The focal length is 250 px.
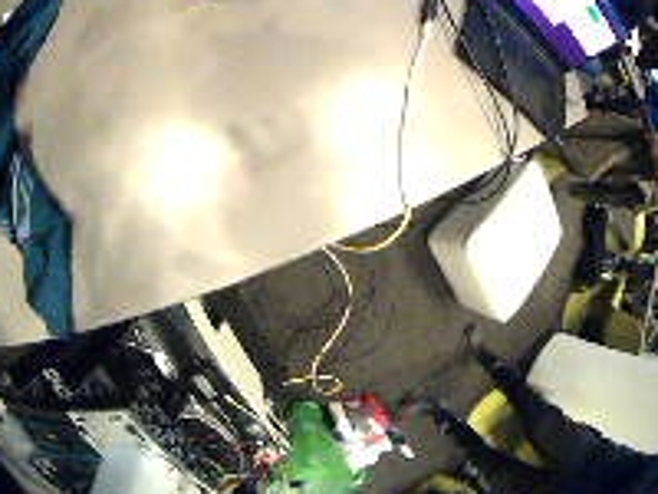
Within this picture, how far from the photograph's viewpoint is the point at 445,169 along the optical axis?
30.7cm

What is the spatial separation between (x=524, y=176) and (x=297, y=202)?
1.013 metres

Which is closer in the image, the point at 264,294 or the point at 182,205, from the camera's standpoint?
the point at 182,205

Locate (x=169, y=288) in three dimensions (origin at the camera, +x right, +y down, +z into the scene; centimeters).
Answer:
(-17.4, 5.2, 25.1)

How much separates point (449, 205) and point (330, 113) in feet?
3.369

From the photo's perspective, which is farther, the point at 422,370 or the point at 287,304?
the point at 422,370

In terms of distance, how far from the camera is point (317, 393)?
3.682 ft

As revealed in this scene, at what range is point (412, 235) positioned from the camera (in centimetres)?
108.8

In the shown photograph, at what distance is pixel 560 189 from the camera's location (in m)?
1.381

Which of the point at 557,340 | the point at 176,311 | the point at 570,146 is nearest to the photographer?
the point at 176,311

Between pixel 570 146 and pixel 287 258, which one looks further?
pixel 570 146

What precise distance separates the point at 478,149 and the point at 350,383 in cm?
116.5

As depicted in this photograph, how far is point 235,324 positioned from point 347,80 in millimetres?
955

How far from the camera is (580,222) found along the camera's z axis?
5.057 ft

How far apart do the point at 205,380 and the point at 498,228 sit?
1.044 meters

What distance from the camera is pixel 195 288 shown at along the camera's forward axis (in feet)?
0.847

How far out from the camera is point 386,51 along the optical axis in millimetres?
258

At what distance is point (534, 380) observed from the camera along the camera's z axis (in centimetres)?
139.3

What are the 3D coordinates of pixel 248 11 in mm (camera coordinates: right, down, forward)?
(-110, -275, 206)

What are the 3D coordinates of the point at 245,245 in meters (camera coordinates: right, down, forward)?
(-0.090, 0.001, 0.263)

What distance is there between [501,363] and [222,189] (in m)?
1.308

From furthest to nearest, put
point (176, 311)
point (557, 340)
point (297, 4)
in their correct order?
point (557, 340) → point (176, 311) → point (297, 4)

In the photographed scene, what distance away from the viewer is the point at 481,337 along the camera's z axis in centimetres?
134.4
